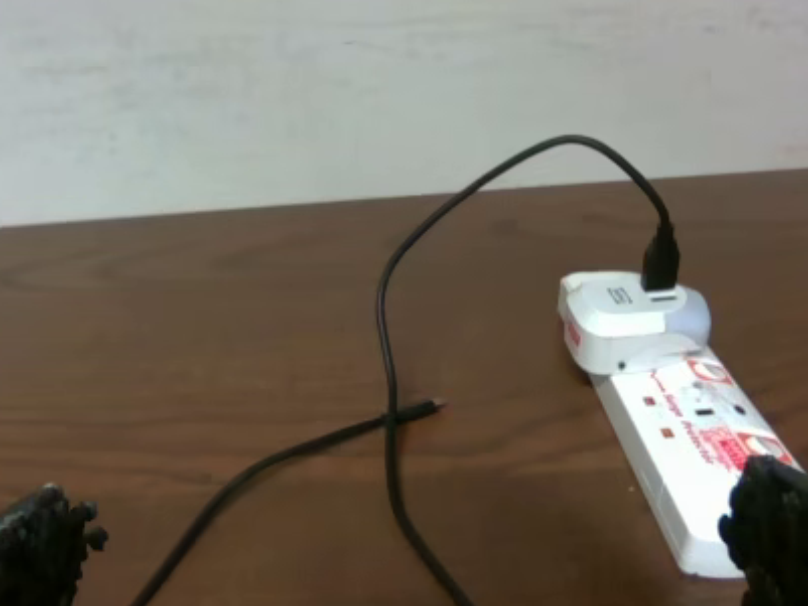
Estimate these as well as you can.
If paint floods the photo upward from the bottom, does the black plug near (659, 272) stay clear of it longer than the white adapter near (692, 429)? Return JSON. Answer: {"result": "yes"}
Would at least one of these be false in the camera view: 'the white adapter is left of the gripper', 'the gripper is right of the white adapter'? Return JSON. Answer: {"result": "yes"}
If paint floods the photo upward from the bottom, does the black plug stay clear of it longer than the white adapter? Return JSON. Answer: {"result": "yes"}
